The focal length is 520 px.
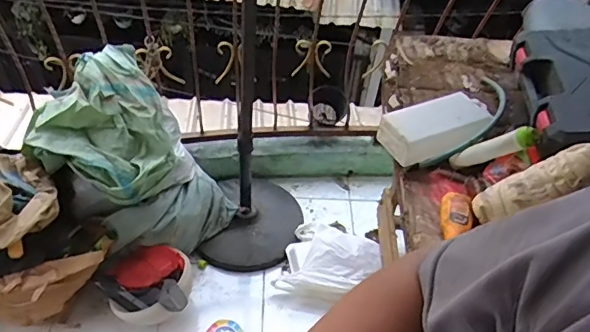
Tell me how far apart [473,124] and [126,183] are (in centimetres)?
84.8

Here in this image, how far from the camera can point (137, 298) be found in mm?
1388

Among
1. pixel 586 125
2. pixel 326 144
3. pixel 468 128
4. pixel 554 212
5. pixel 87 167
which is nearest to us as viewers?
pixel 554 212

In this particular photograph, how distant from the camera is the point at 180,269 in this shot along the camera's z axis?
56.10 inches

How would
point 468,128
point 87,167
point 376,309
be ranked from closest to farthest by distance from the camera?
point 376,309, point 468,128, point 87,167

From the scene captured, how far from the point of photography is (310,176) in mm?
1827

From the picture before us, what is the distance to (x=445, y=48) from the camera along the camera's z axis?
3.991ft

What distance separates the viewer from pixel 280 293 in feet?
4.953

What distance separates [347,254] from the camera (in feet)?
4.998

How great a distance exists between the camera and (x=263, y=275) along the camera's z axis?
158.0 cm

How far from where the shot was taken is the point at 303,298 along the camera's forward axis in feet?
4.931

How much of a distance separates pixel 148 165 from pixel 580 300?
124.7 centimetres

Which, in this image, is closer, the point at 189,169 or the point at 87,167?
the point at 87,167

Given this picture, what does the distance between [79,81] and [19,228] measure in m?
0.432

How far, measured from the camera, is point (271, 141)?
1.769 metres

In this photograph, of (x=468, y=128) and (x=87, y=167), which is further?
(x=87, y=167)

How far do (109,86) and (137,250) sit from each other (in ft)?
1.479

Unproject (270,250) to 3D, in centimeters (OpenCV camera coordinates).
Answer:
(-7.6, 26.7, 161.5)

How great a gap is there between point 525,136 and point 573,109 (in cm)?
9.2

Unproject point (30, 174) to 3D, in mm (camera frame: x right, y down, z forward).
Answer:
(-693, 23, 1340)

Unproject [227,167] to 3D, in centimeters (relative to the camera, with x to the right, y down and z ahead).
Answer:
(-23.0, 0.4, 175.9)

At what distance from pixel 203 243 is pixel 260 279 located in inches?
8.11

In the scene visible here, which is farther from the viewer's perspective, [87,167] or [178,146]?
[178,146]
